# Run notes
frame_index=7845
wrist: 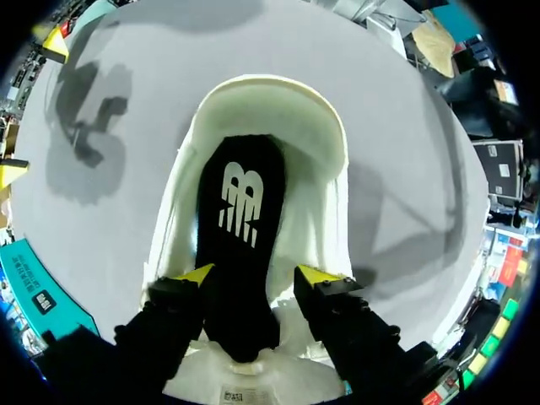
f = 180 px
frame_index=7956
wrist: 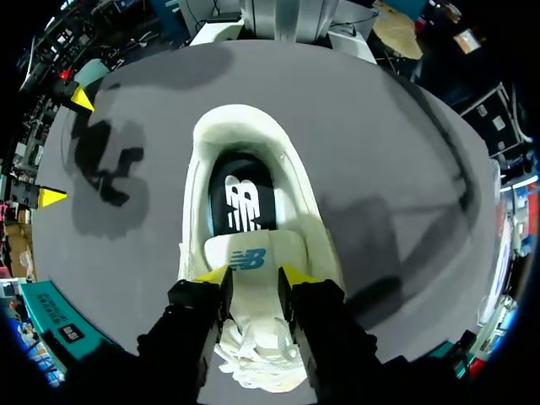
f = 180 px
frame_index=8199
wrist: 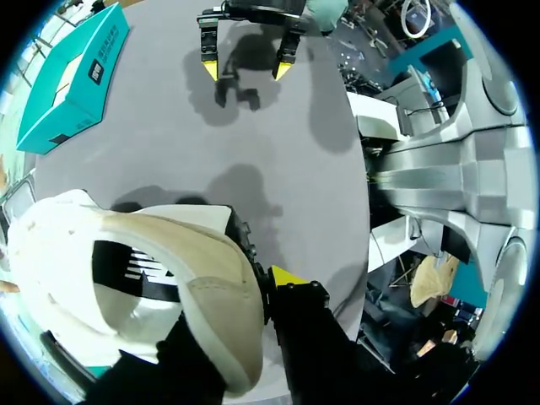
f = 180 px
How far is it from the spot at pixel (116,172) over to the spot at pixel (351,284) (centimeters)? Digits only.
61.6
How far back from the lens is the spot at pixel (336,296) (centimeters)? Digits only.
39.0
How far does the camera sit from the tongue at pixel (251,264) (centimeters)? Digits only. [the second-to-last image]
11.0
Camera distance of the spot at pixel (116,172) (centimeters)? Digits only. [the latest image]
26.8
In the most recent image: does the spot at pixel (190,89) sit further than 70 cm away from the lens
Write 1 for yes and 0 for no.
0
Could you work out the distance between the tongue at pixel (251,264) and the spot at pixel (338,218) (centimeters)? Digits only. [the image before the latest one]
12.7
